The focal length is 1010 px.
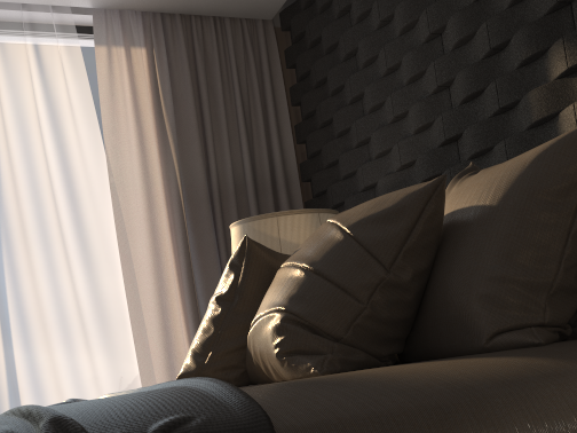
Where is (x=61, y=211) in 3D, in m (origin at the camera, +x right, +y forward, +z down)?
(-1.05, 4.78, -0.02)

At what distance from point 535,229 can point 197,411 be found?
91 cm

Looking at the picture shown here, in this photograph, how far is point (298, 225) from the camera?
375 centimetres

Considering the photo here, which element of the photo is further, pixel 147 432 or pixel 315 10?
pixel 315 10

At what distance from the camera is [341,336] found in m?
2.14

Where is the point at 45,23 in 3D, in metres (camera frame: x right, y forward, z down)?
(-1.13, 4.87, -0.90)

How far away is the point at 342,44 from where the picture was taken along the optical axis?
450cm

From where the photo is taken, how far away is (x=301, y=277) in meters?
2.22

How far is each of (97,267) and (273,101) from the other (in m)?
1.28

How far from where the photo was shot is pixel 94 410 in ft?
5.03

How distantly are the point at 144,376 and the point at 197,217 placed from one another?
82cm

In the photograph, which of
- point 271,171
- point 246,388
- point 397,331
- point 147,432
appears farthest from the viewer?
point 271,171

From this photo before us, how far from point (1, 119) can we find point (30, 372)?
1148mm

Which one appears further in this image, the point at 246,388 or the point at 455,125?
the point at 455,125

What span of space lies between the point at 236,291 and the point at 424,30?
1.61 metres

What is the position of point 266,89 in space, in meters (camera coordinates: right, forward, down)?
(-0.11, 5.30, -0.65)

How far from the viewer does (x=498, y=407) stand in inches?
60.2

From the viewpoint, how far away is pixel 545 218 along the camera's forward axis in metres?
2.06

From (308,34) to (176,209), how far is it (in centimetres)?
105

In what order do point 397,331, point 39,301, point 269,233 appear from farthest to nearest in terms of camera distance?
point 39,301
point 269,233
point 397,331

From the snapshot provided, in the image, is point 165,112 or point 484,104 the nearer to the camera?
point 484,104

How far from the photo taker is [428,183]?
7.09 ft

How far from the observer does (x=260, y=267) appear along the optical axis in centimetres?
252
